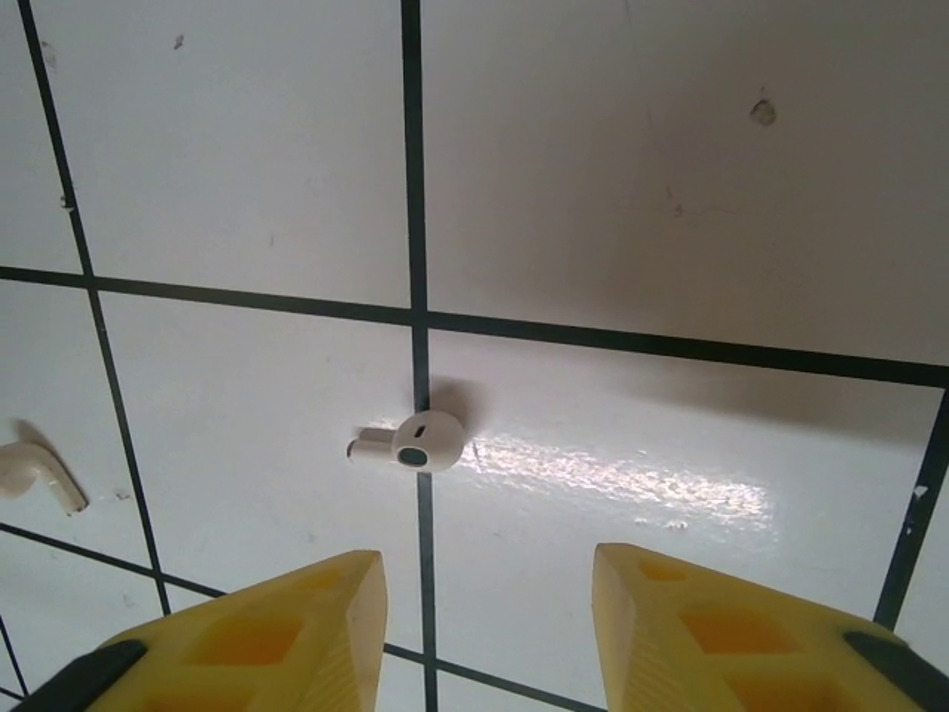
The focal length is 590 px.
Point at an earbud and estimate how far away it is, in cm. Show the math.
Pixel: (426, 444)
Endpoints: (406, 420), (406, 467)
Size in pixels = 467 − 420 = 47 px
Actual size ≈ 1.1 cm
Depth = focal length × actual size / size in pixels = 590 × 1.1 / 47 = 13.8 cm
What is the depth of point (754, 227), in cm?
10.0
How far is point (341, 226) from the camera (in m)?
0.127
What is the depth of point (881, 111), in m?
0.089
